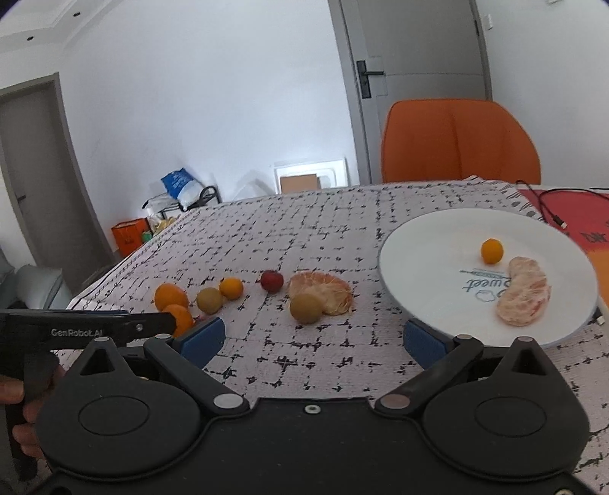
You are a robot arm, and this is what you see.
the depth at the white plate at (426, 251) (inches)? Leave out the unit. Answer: 10.7
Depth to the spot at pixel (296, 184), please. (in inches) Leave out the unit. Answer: 71.1
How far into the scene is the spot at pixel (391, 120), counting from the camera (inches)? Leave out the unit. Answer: 26.6
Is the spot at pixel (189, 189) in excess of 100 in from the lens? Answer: no
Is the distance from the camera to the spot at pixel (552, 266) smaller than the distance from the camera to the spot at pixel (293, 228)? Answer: yes
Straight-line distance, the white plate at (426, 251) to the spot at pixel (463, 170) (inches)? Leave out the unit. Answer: 22.9
